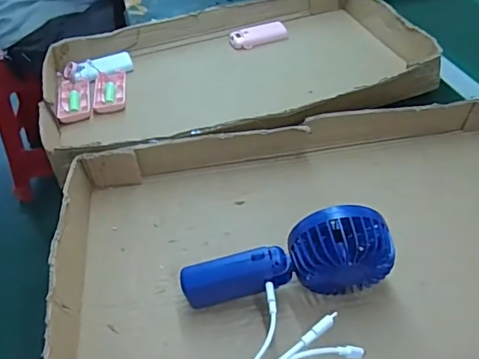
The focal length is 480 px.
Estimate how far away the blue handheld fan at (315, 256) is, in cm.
43.3
